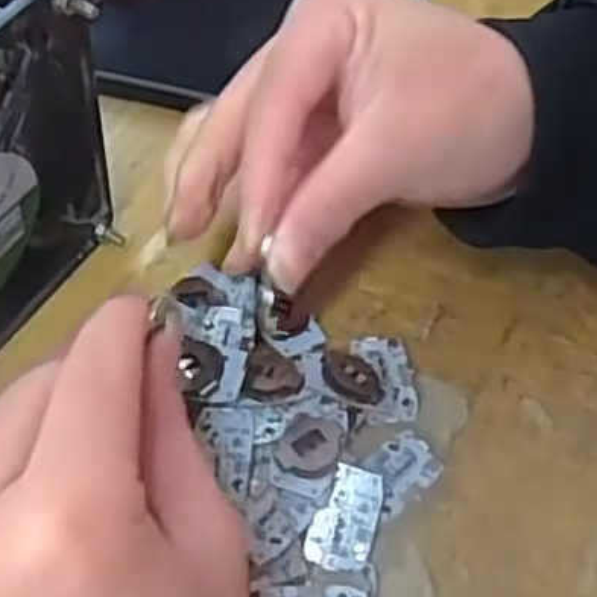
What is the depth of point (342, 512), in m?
0.265
